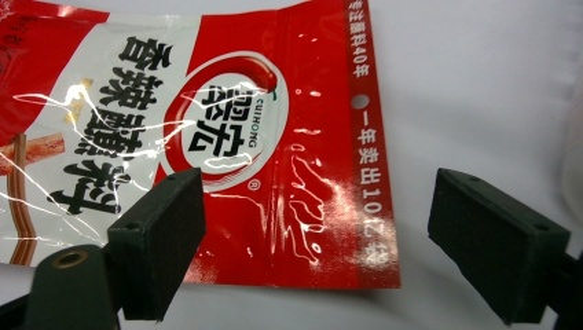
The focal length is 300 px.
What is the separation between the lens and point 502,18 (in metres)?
0.174

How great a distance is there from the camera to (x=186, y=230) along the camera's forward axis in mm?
80

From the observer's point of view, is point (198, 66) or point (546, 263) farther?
point (198, 66)

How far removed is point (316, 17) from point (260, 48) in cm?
3.6

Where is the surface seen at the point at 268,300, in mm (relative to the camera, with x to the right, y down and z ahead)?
(-8, 50, 109)

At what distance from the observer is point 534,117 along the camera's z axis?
0.141 metres

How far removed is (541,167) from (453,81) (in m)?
0.056

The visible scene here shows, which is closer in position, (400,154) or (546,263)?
(546,263)

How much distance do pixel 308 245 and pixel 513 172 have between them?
96mm

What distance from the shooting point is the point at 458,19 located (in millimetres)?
176

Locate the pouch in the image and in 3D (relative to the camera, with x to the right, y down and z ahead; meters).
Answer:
[206, 138], at (-0.040, -0.013, 0.143)

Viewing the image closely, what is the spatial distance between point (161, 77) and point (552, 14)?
22.7cm

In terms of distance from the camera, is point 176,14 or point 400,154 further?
point 176,14

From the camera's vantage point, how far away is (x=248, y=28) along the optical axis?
0.579 ft

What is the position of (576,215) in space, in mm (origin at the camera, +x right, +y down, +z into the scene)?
(112, 20, 116)

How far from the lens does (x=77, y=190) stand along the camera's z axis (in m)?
0.127

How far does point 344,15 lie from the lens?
0.530 feet

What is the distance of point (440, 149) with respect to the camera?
0.136 metres
